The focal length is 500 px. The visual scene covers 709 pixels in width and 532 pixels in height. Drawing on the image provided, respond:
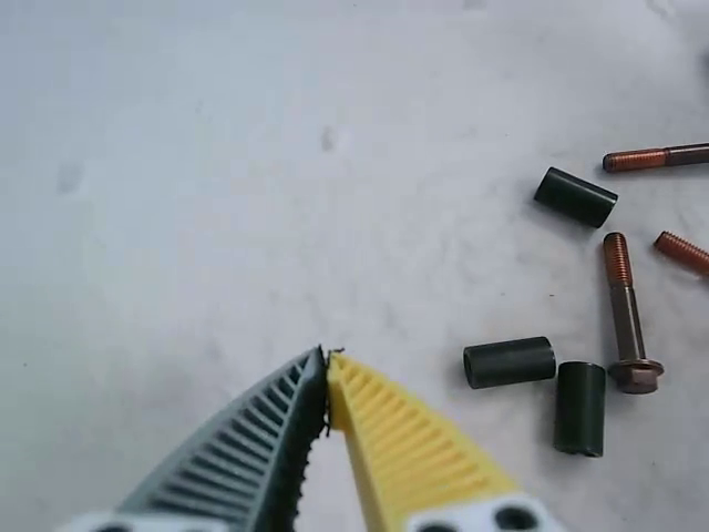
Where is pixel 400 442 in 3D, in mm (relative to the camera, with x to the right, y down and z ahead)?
(9, 35, 100)

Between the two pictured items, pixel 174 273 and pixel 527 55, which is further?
pixel 527 55

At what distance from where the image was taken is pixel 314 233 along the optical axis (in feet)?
0.827

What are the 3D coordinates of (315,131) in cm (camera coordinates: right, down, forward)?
(-2.3, -7.7, 28.1)

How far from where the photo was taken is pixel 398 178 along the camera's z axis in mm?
264

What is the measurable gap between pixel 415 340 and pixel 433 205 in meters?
0.073

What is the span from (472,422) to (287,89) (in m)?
0.211

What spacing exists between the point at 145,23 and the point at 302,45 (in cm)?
10.8

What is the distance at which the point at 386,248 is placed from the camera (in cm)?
24.6

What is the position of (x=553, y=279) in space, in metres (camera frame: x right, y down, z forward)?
(0.092, 0.006, 0.234)

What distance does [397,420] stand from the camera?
106 millimetres

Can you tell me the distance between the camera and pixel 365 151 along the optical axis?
273 millimetres

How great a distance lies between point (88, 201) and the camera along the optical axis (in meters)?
0.268

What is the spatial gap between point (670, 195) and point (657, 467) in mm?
132

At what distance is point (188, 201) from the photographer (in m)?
0.265

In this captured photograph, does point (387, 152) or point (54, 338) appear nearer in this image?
point (54, 338)

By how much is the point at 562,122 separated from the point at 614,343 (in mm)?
125

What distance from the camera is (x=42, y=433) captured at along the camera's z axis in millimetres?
215

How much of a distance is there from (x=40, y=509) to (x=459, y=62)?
1.003ft

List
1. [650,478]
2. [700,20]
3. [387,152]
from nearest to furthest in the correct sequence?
[650,478], [387,152], [700,20]

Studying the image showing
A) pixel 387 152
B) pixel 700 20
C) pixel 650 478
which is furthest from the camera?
pixel 700 20

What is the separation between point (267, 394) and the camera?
113mm
